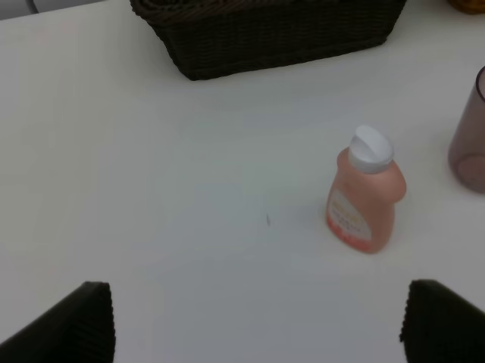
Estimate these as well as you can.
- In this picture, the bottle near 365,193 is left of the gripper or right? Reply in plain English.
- The bottle near 365,193 is positioned to the gripper's right.
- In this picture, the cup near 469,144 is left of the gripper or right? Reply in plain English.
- The cup near 469,144 is positioned to the gripper's right.
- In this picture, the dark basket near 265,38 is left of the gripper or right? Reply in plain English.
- The dark basket near 265,38 is positioned to the gripper's right.
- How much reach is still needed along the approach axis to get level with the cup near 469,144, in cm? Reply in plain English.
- The gripper's remaining advance to be level with the cup near 469,144 is 24.5 cm.
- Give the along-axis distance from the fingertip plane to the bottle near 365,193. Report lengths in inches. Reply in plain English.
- In the pointing direction, the distance still to close between the jaws and the bottle near 365,193 is 7.1 in.
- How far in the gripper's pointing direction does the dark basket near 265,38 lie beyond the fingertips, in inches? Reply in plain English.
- Only counting the approach direction, the dark basket near 265,38 is forward of the fingertip plane by 14.9 in.
